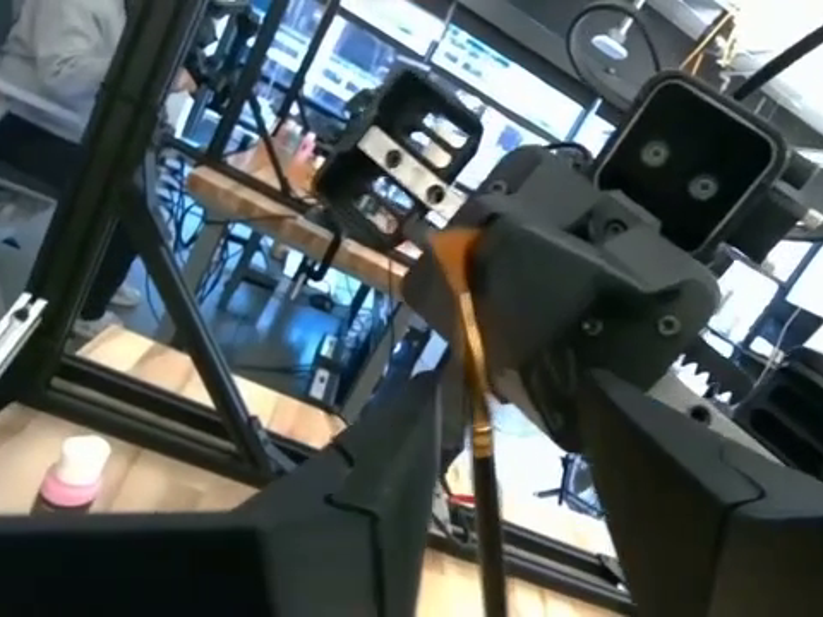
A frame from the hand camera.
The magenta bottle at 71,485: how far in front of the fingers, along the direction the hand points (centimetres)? 20
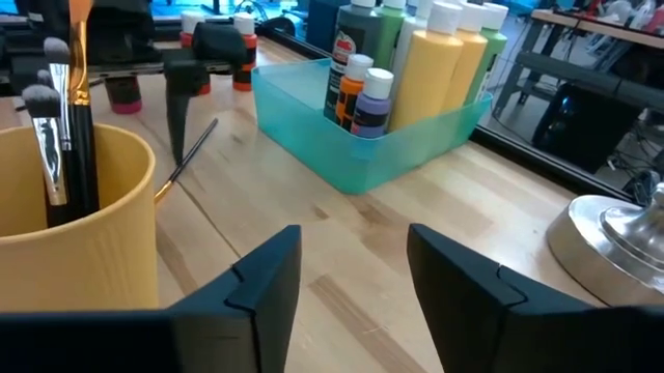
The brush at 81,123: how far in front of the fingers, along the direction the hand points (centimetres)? 6
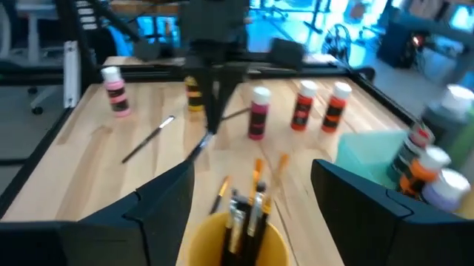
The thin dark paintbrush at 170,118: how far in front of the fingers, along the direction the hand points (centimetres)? 38
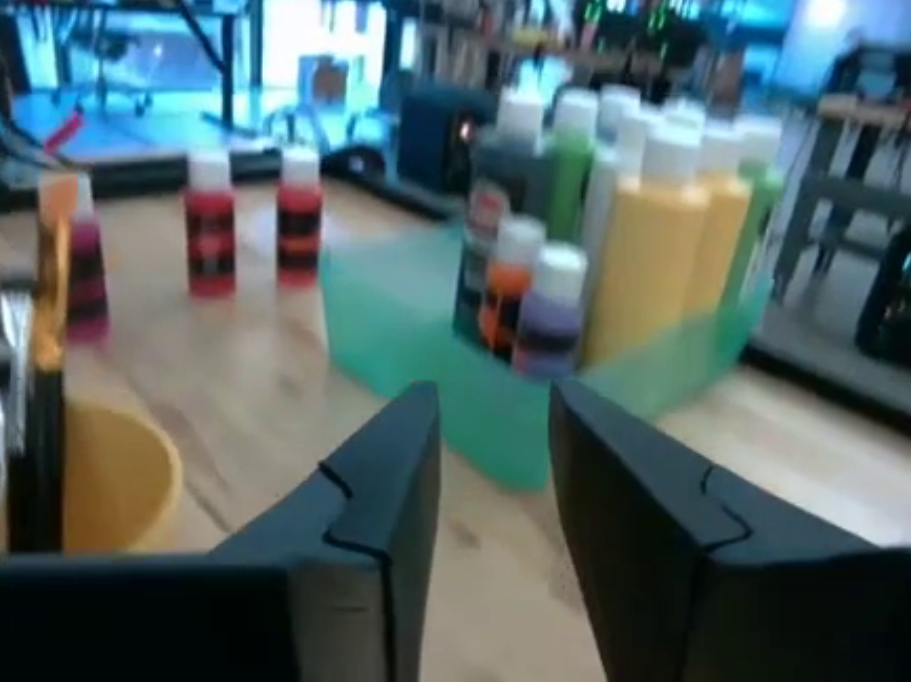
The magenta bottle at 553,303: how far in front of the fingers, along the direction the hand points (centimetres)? 23
